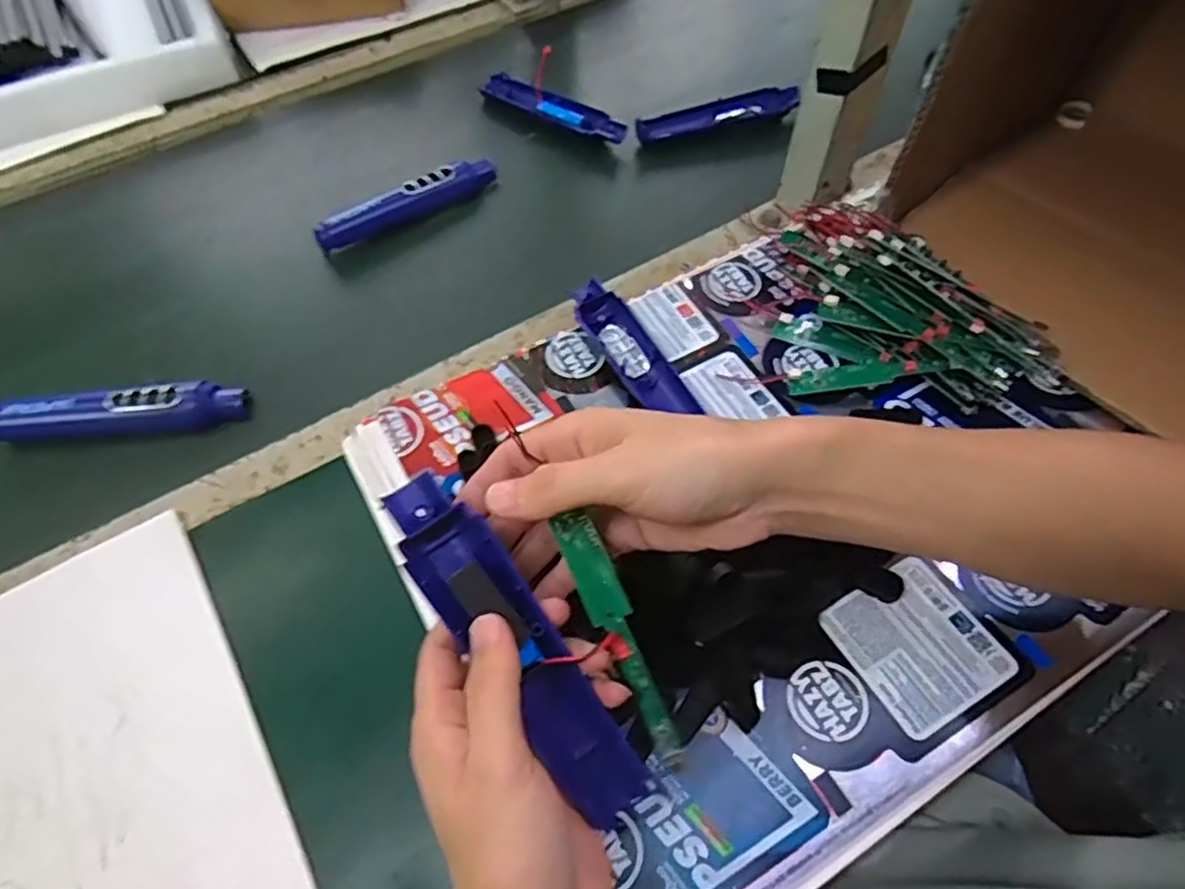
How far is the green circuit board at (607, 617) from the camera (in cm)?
32.2
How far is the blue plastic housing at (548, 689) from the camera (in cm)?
30.4
